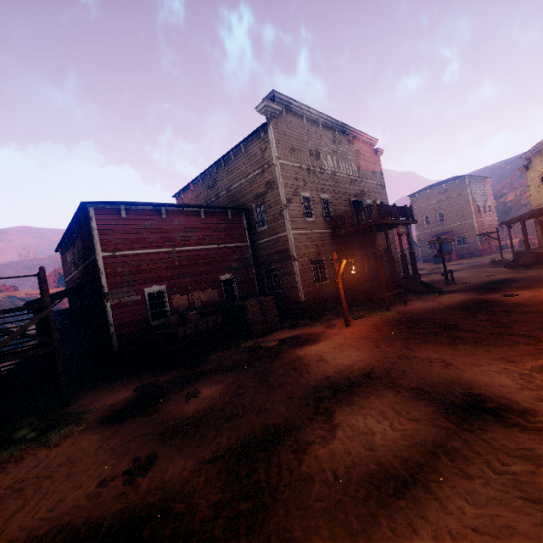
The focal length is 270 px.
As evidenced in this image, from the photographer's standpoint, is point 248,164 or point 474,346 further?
point 248,164

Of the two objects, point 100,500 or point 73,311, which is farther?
point 73,311

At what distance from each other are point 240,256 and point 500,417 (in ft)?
43.4

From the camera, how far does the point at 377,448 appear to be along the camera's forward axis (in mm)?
4227

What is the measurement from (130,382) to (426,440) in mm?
9688

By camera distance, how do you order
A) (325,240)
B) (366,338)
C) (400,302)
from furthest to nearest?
(325,240) → (400,302) → (366,338)

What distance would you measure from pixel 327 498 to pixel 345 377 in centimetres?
373

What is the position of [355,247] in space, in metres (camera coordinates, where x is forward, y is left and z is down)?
(19.52, -6.07, -1.74)

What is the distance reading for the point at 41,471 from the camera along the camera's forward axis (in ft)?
17.4

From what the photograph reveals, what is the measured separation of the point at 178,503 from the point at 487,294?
1555 centimetres

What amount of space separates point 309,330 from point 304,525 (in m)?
9.79

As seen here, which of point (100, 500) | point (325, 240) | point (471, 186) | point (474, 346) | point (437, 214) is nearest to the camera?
point (100, 500)

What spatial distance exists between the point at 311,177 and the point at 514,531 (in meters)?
16.6

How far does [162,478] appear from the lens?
4.45 metres

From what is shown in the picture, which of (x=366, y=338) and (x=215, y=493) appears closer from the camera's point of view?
(x=215, y=493)

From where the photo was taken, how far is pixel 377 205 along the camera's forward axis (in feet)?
51.4

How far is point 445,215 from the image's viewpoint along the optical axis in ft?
130

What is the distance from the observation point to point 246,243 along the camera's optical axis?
16.4 m

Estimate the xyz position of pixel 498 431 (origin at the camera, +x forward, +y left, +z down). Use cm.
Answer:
(410, -343, 242)

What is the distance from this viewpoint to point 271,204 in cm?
1552

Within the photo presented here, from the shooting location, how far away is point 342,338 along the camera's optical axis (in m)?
10.5

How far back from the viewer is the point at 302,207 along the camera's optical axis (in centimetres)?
1591

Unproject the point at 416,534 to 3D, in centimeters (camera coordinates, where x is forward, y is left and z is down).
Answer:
(285, -152, 276)
